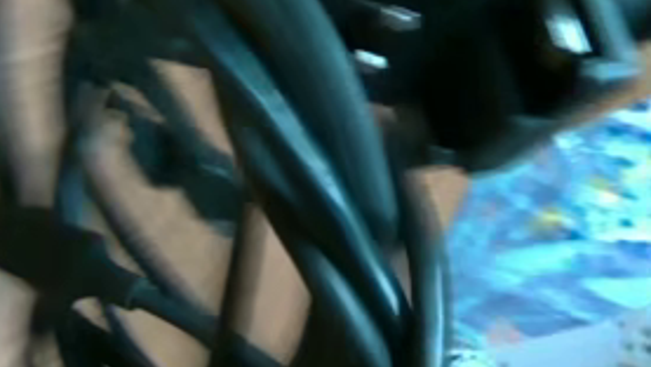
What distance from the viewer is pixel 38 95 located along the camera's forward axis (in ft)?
1.99

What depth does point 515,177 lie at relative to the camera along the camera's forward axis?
1102 millimetres

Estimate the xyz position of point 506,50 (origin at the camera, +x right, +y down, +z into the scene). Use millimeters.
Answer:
(43, -31, 175)

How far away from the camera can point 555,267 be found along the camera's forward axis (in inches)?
45.44

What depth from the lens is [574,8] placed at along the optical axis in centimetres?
16.0

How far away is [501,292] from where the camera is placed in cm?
122.7

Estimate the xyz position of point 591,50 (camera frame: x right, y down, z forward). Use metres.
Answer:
(0.057, -0.028, 0.157)

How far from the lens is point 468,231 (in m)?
1.20

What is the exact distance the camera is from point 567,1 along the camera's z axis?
0.527 feet

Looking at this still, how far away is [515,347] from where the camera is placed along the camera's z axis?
0.49 m

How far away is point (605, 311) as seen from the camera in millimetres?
1155
